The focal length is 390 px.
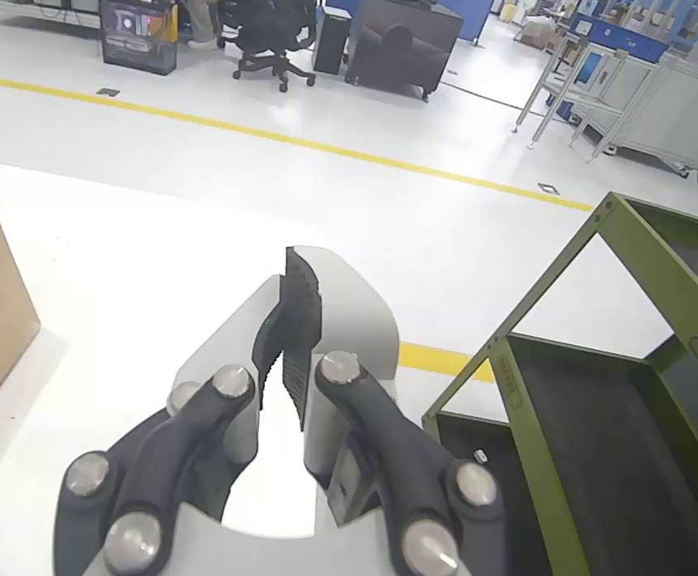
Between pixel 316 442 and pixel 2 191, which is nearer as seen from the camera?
pixel 316 442

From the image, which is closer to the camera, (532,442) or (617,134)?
(532,442)

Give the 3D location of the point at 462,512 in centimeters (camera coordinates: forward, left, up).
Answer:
(7.0, -1.9, -3.9)

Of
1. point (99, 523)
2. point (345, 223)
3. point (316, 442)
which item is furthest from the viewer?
point (345, 223)

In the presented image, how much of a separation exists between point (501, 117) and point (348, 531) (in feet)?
13.939

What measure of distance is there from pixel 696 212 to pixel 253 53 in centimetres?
374.5

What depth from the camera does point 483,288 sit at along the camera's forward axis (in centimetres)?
178.7

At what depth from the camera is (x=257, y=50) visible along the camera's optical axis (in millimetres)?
2931

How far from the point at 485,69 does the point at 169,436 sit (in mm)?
5787

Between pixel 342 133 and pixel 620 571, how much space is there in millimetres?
2476

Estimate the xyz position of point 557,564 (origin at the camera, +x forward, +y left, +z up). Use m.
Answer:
(0.570, -0.286, -0.383)

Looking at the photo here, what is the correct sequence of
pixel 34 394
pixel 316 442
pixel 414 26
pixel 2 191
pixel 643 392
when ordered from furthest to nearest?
pixel 414 26
pixel 643 392
pixel 2 191
pixel 34 394
pixel 316 442

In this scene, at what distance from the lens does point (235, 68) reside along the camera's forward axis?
297.3 centimetres

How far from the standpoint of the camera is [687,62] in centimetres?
324.5

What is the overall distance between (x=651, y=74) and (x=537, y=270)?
91.90 inches

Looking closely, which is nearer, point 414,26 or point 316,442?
point 316,442

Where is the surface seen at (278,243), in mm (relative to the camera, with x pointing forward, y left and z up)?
(604, 116, 65)

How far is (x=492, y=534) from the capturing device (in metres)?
0.068

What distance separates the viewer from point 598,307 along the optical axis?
1956 millimetres

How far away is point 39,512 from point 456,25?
12.496ft

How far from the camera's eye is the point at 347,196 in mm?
2030

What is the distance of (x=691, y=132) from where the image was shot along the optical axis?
144.86 inches

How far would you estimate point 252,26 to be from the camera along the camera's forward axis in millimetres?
2808
